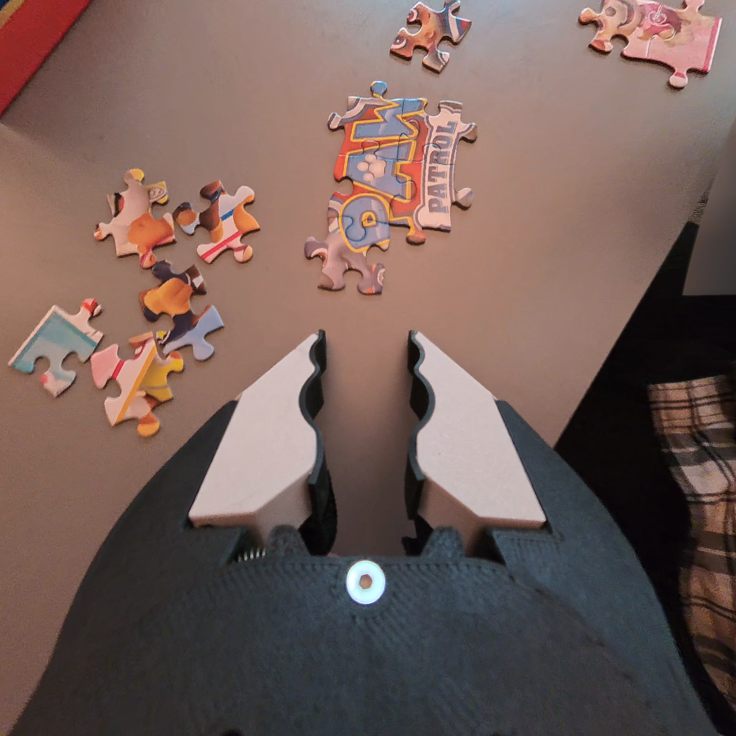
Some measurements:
Guess how far the counter at (518, 278) is from the lens. Measure in cm.
Answer:
15.8 centimetres
i need the depth for the spot at (702, 584)
Measure in cm.
Answer:
20.3 centimetres
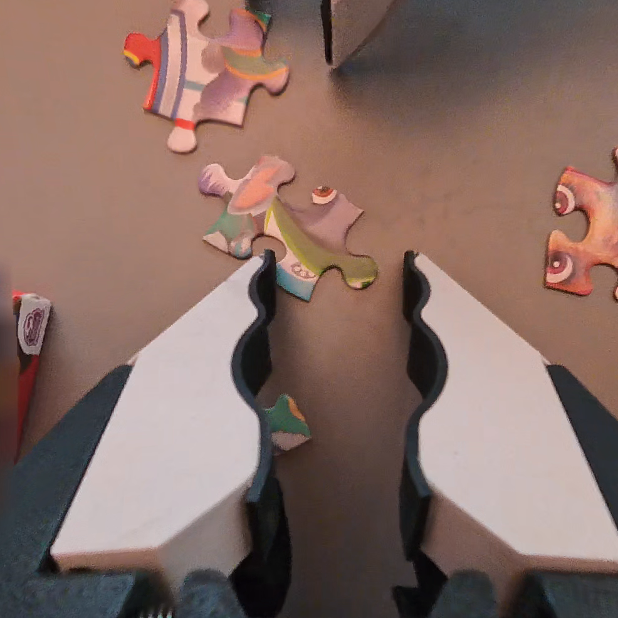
Guess how far the spot at (308, 293) is from the lens. Measure in cm.
Answer:
15.4 centimetres
i need the depth for the spot at (502, 331)
Measure in cm.
Answer:
9.9 centimetres
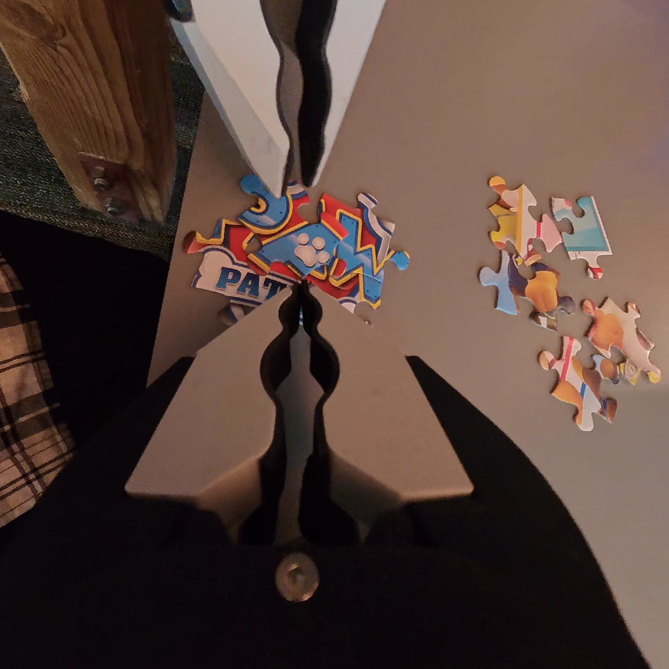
Guess how far the wooden leg at (68, 51) is from the lens. Measure in cm.
Answer:
42.6 centimetres
i need the depth for the spot at (575, 247)
Measure in cm.
Answer:
22.1 centimetres
